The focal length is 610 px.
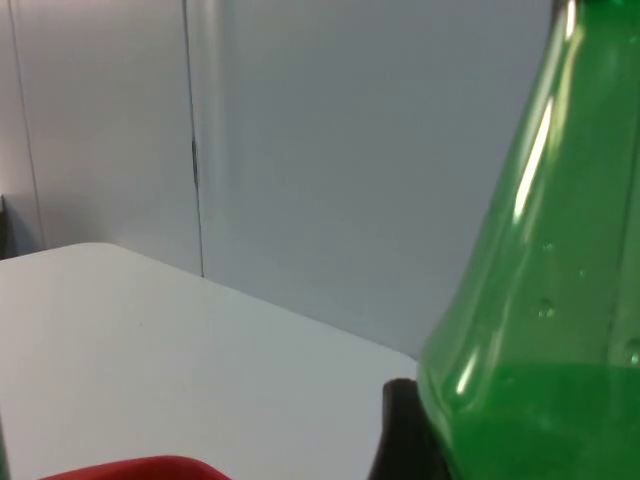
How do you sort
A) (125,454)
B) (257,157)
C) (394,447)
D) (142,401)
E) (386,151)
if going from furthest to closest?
(257,157) → (386,151) → (142,401) → (125,454) → (394,447)

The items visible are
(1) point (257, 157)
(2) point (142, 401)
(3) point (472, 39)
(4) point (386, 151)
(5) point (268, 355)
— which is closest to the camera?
(3) point (472, 39)

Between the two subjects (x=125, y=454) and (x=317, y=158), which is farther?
(x=317, y=158)

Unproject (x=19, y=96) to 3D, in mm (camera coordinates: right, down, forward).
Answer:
(-404, -218, 831)

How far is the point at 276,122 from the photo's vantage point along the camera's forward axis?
50.3 centimetres

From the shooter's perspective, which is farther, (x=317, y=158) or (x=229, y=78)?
(x=229, y=78)

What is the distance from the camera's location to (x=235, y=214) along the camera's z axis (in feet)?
1.870

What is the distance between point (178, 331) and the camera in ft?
1.647

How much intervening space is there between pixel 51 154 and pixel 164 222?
0.256m

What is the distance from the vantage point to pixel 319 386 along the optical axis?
419 millimetres

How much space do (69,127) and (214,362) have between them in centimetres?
44.7

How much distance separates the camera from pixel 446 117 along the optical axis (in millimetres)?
395

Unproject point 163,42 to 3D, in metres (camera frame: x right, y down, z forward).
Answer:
(-0.147, -0.204, 0.581)

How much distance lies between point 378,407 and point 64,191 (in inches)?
23.05

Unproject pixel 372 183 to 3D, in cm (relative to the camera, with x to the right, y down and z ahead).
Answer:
(4.0, -5.5, 45.0)

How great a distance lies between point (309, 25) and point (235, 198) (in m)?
0.175

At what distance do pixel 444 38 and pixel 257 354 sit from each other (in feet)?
0.847

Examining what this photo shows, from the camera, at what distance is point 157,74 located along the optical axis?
23.67 inches

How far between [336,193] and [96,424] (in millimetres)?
236

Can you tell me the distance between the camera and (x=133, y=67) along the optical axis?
2.053 ft

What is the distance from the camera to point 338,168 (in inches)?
18.46

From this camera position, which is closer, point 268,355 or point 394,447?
point 394,447

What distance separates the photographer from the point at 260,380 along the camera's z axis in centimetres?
42.6
